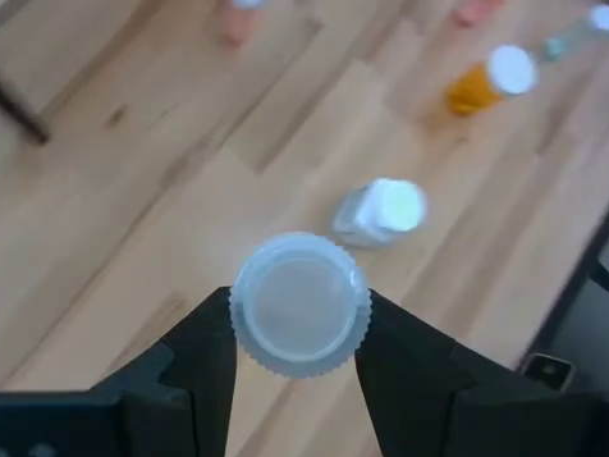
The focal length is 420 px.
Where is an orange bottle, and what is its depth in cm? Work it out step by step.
Location: (486, 80)
Endpoints: (477, 64), (503, 99)
Size in pixels = sqrt((503 - 477)**2 + (99 - 64)**2) = 44 px
Actual size ~ 4.0 cm
Distance from the camera = focal length * actual size / size in pixels = 420 * 4.0 / 44 = 38.2 cm
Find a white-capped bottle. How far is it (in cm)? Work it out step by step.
Location: (298, 305)
Endpoints: (267, 367), (334, 243)
Size in pixels = sqrt((334 - 267)**2 + (367 - 243)**2) = 141 px
Actual size ~ 2.9 cm
Distance from the camera = focal length * actual size / size in pixels = 420 * 2.9 / 141 = 8.6 cm
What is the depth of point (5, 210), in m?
0.33
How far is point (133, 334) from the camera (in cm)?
34.1
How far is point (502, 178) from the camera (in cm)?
42.4
